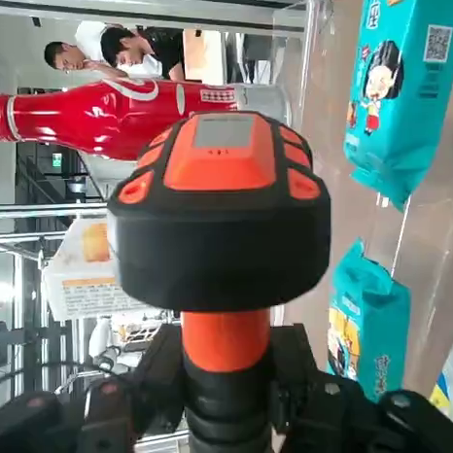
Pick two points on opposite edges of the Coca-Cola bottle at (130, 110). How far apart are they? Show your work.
Physical size: about 4.9 cm
Edge pixels: (130, 79), (130, 159)
Size in the image = 159 - 79 = 80 px
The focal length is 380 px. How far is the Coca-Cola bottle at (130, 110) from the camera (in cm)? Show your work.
Depth = focal length * physical size / size in the image = 380 * 4.9 / 80 = 23.3 cm
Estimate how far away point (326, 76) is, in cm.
52.4
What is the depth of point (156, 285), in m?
0.083
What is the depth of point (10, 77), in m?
4.944
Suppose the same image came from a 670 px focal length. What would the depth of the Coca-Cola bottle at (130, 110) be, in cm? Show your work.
Depth = focal length * physical size / size in the image = 670 * 4.9 / 80 = 41.0 cm
